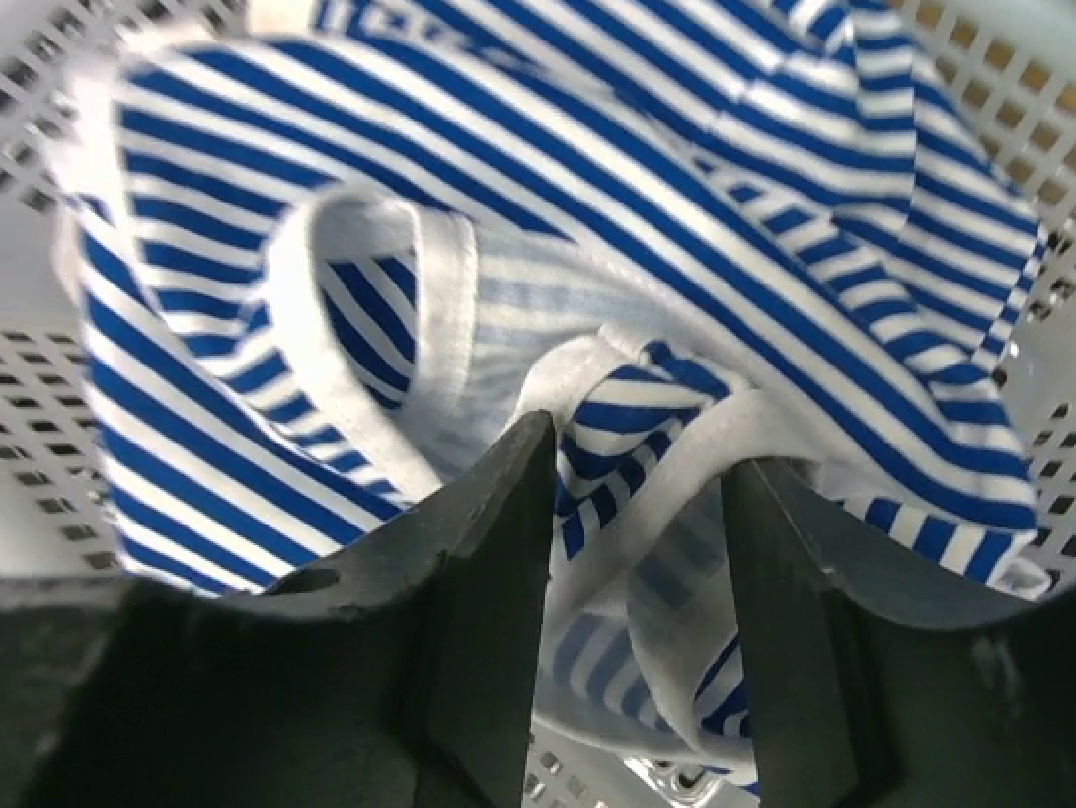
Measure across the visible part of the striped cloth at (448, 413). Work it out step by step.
Real span: about 23.1 cm
Endpoints: (123, 539), (1016, 194)
Span in the image = sqrt((1016 - 123)^2 + (539 - 194)^2) = 957 px
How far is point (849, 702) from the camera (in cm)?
6.6
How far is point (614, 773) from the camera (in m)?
0.234
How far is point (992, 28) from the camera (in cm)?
18.6
